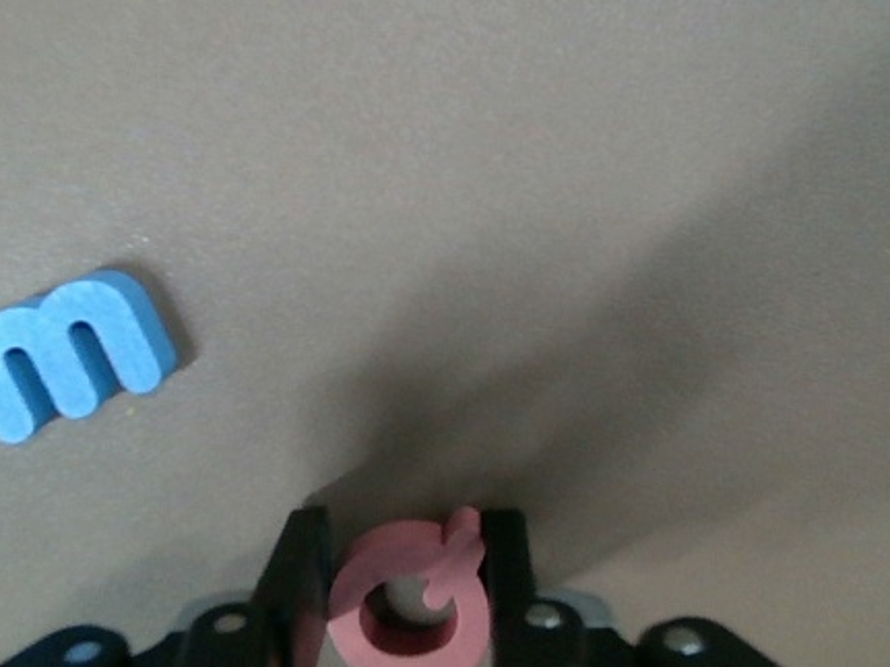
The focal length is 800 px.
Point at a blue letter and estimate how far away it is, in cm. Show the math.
Location: (52, 356)
Endpoints: (41, 298), (88, 413)
Apparent span = sqrt((88 - 41)^2 + (413 - 298)^2) = 124 px
Real span ≈ 2.3 cm
Depth = focal length * real span / apparent span = 800 * 2.3 / 124 = 14.8 cm
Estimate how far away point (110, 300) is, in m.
0.143
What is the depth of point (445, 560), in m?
0.150
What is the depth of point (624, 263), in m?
0.145
